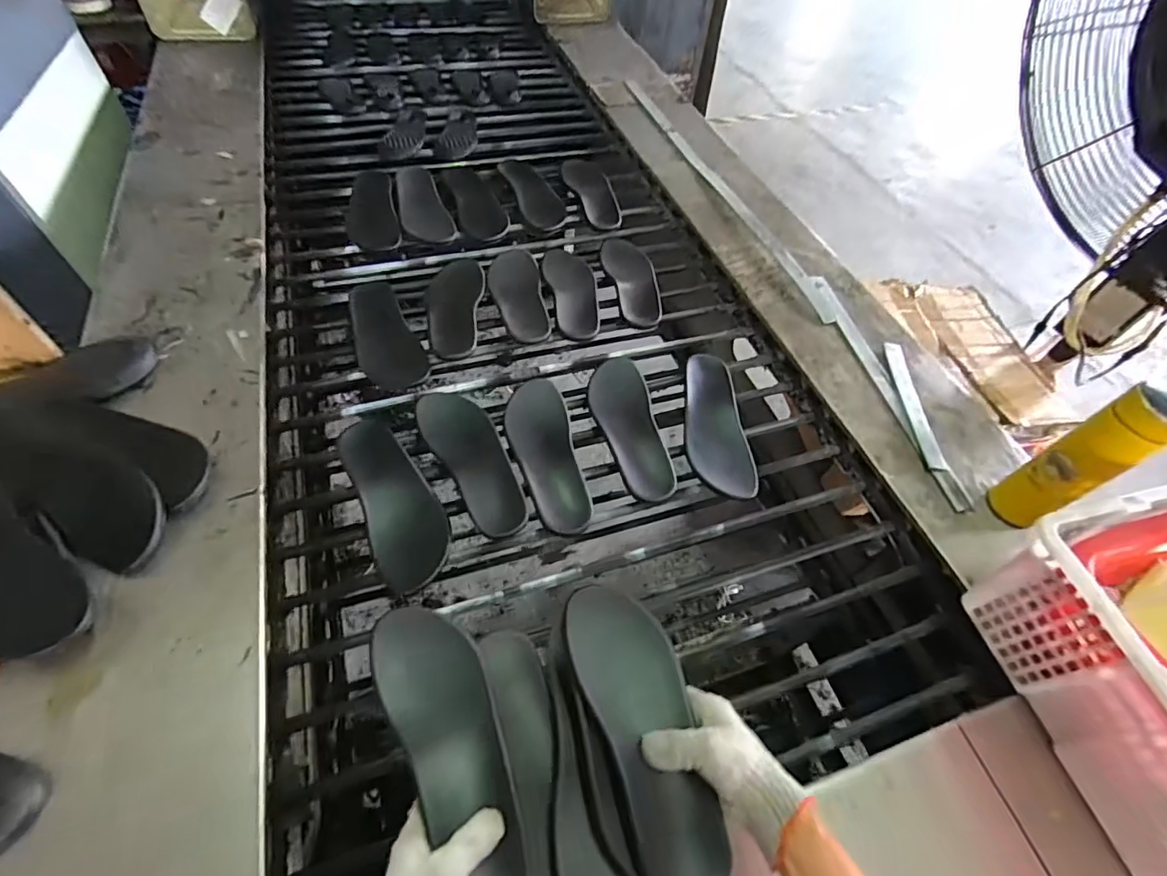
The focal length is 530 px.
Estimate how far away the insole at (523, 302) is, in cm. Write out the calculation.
Edges: (509, 250), (528, 344)
Physical span ≈ 16.4 cm
Apparent span = sqrt((528 - 509)^2 + (344 - 250)^2) = 96 px
Depth = focal length * physical span / apparent span = 530 * 16.4 / 96 = 90.5 cm
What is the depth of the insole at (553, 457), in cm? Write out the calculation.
Edges: (525, 382), (567, 535)
Physical span ≈ 21.6 cm
Apparent span = sqrt((567 - 525)^2 + (535 - 382)^2) = 159 px
Depth = focal length * physical span / apparent span = 530 * 21.6 / 159 = 72.0 cm
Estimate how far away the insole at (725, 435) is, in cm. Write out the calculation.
Edges: (694, 354), (735, 500)
Physical span ≈ 22.2 cm
Apparent span = sqrt((735 - 694)^2 + (500 - 354)^2) = 152 px
Depth = focal length * physical span / apparent span = 530 * 22.2 / 152 = 77.4 cm
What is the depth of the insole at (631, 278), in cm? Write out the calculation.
Edges: (616, 238), (652, 327)
Physical span ≈ 17.2 cm
Apparent span = sqrt((652 - 616)^2 + (327 - 238)^2) = 96 px
Depth = focal length * physical span / apparent span = 530 * 17.2 / 96 = 95.0 cm
